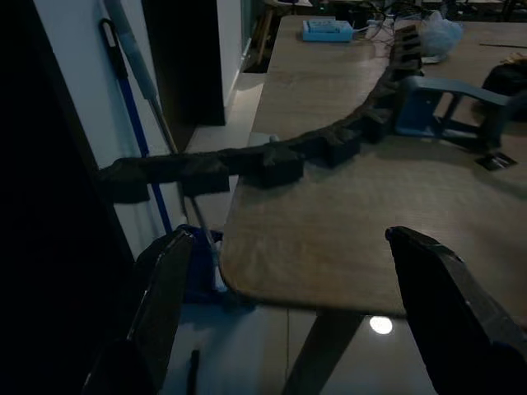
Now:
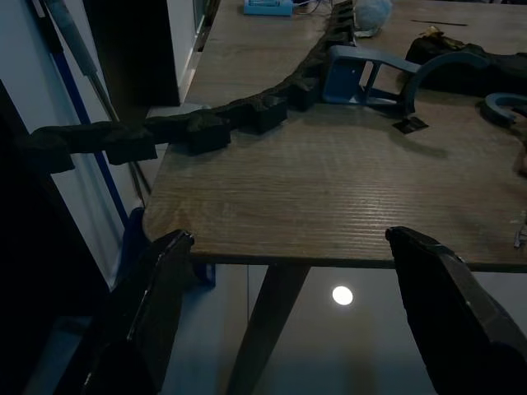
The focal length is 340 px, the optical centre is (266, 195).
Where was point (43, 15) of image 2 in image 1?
[113, 44]
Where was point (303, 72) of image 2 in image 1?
[374, 103]
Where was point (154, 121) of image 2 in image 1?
[226, 153]
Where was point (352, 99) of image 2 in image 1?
[427, 132]
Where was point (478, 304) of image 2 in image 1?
on the gripper
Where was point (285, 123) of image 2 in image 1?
[357, 157]
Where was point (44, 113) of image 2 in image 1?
[107, 134]
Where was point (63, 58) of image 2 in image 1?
[127, 82]
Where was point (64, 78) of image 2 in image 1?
[126, 101]
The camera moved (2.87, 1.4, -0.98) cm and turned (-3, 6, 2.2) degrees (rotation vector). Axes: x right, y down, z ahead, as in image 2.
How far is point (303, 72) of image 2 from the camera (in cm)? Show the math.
Same point in image 1: (374, 103)
Lens distortion: small
Without the rotation = (374, 103) rotated by (3, -6, -2.2) degrees = (333, 83)
Shift in x = 333 - 303 = 30 px
Pixels from centre = 333 - 266 = 67 px
Depth = (focal length * move right - pixels from centre * move ahead) / shift = (340 * 2.87 - 67 * (-0.98)) / 30 = (975.8 - (-65.66)) / 30 = 1041.46 / 30 = 34.7 cm
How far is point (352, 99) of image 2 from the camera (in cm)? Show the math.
Same point in image 1: (427, 132)
Lens distortion: small
Without the rotation = (427, 132) rotated by (3, -6, -2.2) degrees = (384, 111)
Shift in x = 384 - 352 = 32 px
Pixels from centre = 384 - 266 = 118 px
Depth = (focal length * move right - pixels from centre * move ahead) / shift = (340 * 2.87 - 118 * (-0.98)) / 32 = (975.8 - (-115.64)) / 32 = 1091.44 / 32 = 34.1 cm
